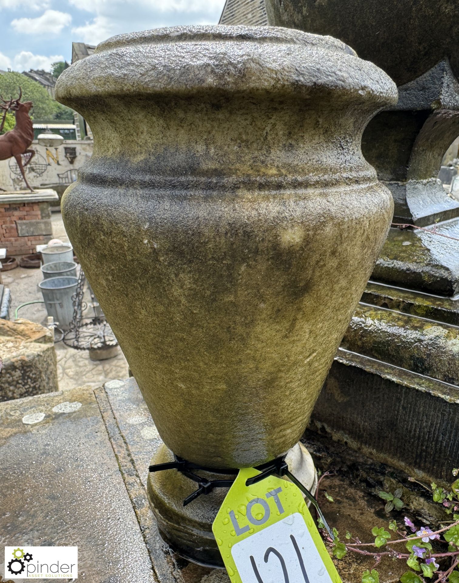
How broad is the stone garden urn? The width across the stone garden urn works out to 0.274 metres.
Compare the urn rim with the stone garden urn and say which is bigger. By real-world size, the winner out of the urn rim and the stone garden urn is the stone garden urn.
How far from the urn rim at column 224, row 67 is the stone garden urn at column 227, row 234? The 3D distance between the stone garden urn at column 227, row 234 and the urn rim at column 224, row 67 comes to 0.132 metres.
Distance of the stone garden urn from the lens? Relative to the camera, the stone garden urn sits at a depth of 0.461 metres.
